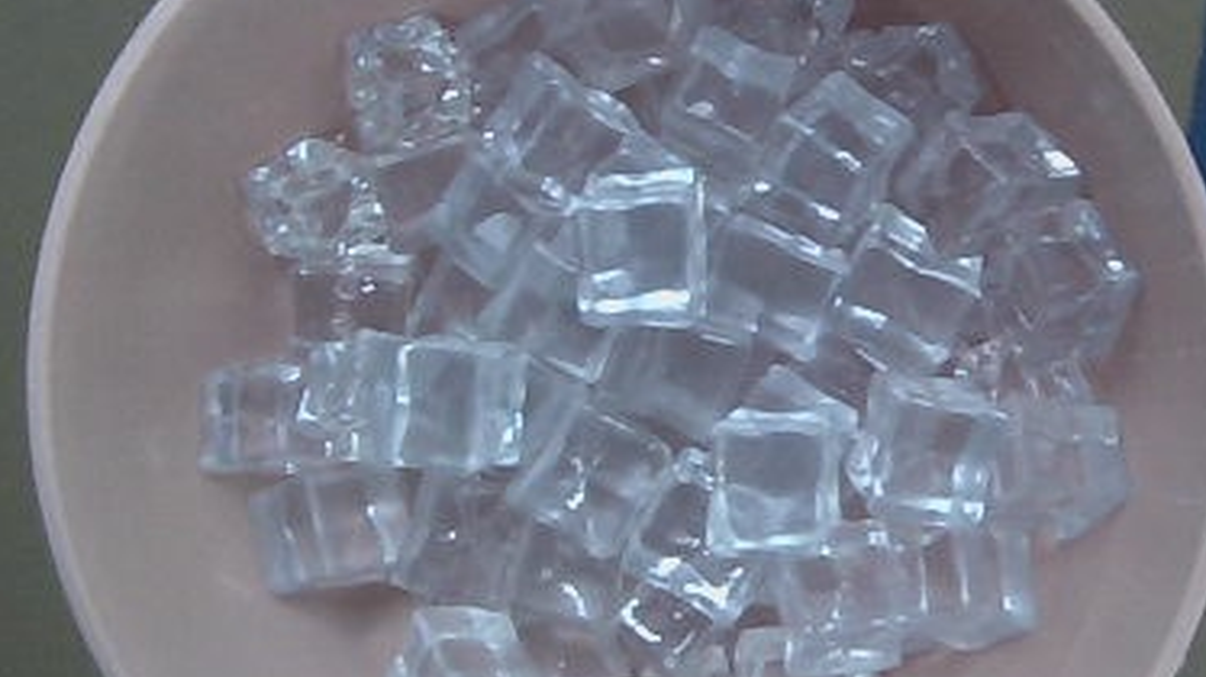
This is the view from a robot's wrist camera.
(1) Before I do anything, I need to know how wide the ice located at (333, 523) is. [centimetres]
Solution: Around 2.9 centimetres across.
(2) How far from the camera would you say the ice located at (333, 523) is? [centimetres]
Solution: Maybe 29.6 centimetres.
